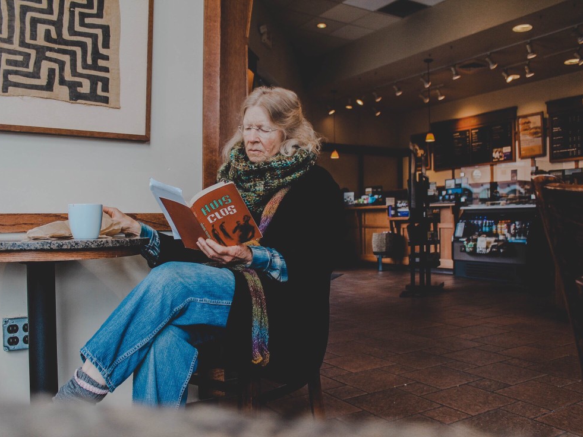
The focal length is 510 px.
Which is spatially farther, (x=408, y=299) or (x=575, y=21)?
(x=575, y=21)

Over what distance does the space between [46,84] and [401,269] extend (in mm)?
6450

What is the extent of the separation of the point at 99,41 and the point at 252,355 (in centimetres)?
150

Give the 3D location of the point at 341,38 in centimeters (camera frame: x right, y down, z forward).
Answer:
(79, -286, 804)

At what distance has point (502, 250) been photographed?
6.17 m

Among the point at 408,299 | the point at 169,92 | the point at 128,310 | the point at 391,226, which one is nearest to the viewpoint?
the point at 128,310

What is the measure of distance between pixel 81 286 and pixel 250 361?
1038 mm

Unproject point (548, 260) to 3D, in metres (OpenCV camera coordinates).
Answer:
(2.61, 0.43, 5.18)

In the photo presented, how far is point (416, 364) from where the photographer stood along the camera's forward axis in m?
2.85

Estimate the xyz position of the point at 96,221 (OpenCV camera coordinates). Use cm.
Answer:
(-62, 1, 159)

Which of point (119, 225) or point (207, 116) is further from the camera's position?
point (207, 116)

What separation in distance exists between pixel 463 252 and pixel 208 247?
5.77 meters

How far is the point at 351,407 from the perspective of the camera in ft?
7.22

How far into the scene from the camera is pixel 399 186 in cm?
1203

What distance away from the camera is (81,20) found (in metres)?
2.09

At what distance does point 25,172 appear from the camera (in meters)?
2.01

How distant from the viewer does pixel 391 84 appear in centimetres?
879

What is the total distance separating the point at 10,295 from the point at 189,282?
1.05 m

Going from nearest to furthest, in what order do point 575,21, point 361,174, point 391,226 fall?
point 575,21
point 391,226
point 361,174

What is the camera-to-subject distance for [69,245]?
1.41 metres

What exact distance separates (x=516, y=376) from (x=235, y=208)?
188 centimetres

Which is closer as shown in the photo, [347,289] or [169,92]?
[169,92]

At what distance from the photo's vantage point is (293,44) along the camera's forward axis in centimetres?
835
